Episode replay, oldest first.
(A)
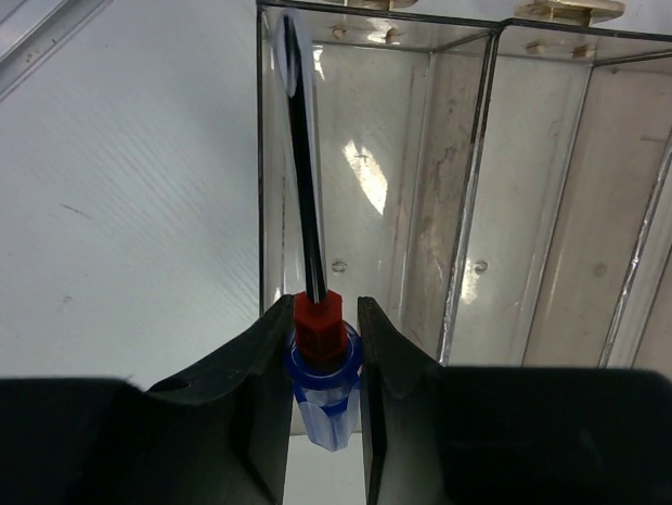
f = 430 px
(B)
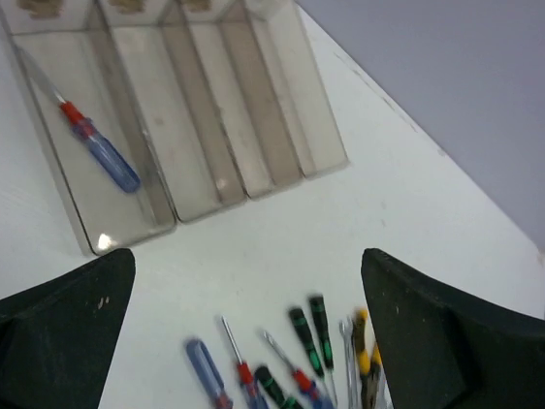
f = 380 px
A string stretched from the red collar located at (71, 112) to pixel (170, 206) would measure 13.5 cm.
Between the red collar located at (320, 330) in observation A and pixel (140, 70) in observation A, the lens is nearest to the red collar located at (320, 330) in observation A.
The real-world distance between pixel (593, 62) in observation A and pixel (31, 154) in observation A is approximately 26.8 cm.
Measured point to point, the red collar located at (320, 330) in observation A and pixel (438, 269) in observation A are 9.2 cm apart.
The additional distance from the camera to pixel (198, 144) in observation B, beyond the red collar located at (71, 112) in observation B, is 8.0 cm.
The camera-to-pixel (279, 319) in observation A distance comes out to 11.6 cm.
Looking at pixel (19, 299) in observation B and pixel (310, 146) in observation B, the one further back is pixel (310, 146) in observation B.
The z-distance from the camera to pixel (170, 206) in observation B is 33.9 cm.
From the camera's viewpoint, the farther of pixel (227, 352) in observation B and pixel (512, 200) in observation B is pixel (512, 200) in observation B.
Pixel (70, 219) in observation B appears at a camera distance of 34.7 cm.
